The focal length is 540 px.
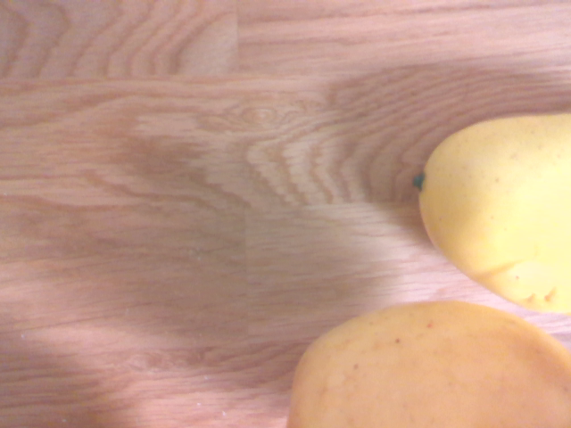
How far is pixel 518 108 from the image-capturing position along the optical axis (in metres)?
0.217

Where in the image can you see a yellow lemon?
(504, 224)

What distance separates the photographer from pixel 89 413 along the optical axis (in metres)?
0.222

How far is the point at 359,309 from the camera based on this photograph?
221mm
